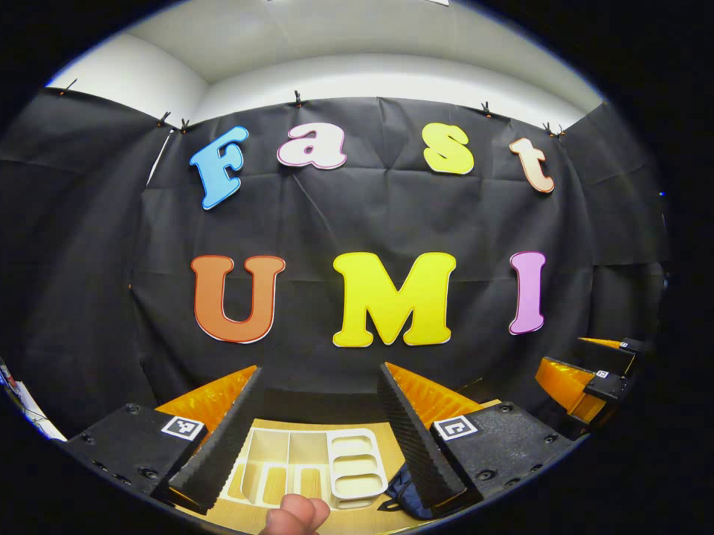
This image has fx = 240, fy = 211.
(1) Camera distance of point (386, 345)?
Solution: Approximately 617 millimetres.
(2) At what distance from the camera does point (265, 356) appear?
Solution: Approximately 598 millimetres.
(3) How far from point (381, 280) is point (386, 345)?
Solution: Approximately 207 millimetres.
